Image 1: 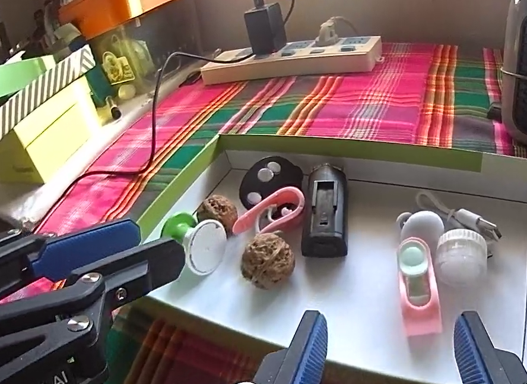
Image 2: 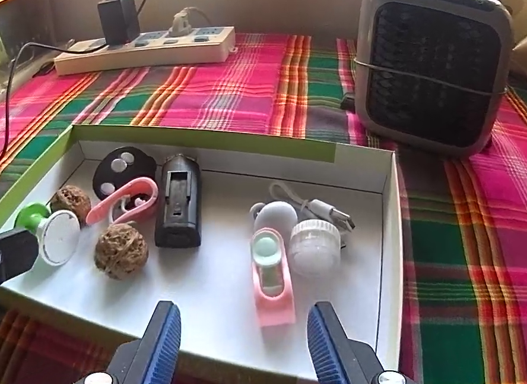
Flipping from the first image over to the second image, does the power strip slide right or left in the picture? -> left
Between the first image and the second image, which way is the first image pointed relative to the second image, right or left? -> left
